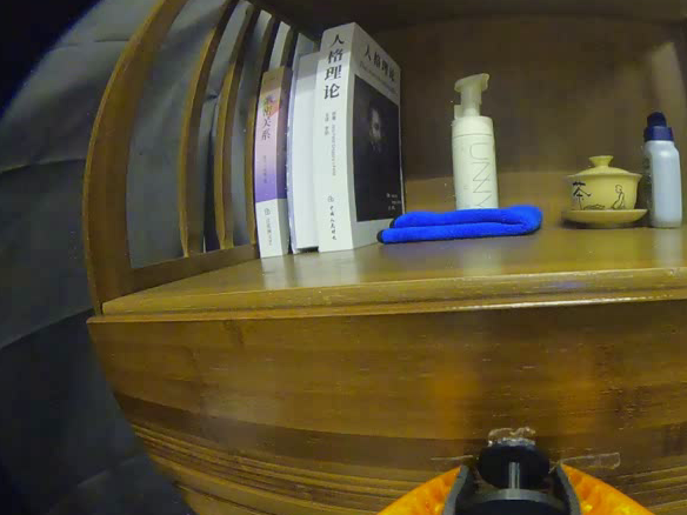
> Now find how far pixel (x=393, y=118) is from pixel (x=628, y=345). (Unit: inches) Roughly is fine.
About 16in, straight-line.
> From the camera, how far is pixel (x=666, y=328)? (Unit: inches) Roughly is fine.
It's roughly 4in from the lens.
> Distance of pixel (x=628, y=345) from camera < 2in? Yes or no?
no
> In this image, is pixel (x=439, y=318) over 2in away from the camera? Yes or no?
yes
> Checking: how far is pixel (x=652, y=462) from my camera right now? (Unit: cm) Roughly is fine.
About 10cm from the camera.
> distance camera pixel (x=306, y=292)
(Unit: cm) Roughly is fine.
Approximately 16cm.
